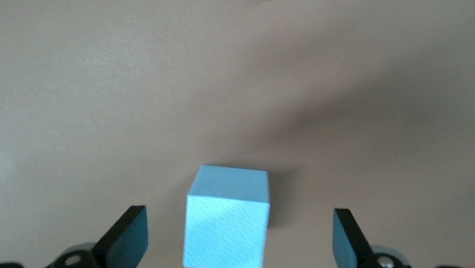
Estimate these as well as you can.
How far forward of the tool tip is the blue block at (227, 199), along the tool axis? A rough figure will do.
Approx. 6 cm.

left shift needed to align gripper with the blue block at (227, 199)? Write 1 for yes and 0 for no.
1

